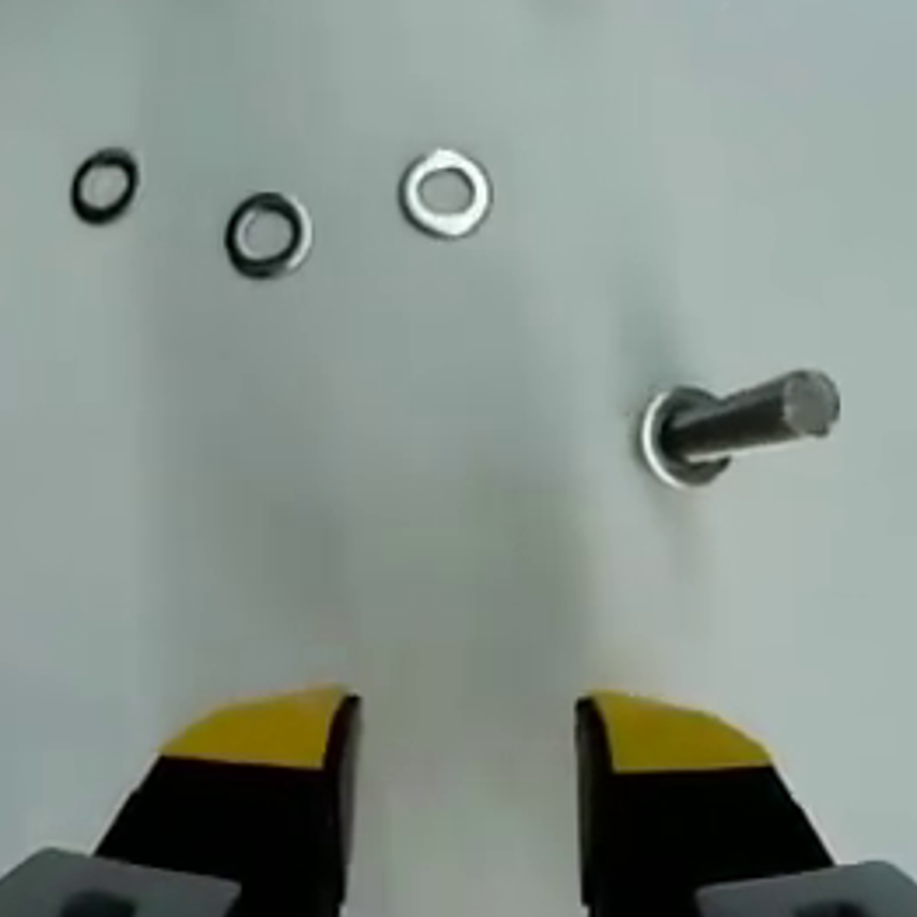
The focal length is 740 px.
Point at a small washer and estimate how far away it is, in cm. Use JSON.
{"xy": [428, 166], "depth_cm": 15.3}
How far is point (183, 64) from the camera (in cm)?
16.0
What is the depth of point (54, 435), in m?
0.147
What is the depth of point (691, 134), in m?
0.154
